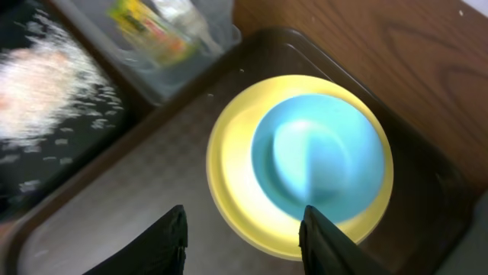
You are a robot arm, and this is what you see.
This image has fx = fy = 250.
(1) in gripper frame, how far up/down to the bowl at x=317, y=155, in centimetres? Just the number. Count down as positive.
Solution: 5.2
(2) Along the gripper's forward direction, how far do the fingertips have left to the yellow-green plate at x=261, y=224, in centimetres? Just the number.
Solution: 11.7
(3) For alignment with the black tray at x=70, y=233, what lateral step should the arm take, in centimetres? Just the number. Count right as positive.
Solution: -17.7
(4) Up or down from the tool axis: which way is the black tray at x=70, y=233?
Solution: down
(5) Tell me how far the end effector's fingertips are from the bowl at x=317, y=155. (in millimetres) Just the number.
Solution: 178
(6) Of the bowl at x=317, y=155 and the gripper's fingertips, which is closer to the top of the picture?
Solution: the bowl at x=317, y=155
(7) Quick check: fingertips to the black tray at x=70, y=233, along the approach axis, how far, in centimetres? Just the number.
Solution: 11.5
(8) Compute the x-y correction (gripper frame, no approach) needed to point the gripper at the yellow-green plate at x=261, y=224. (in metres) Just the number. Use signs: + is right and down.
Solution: (0.020, 0.112)
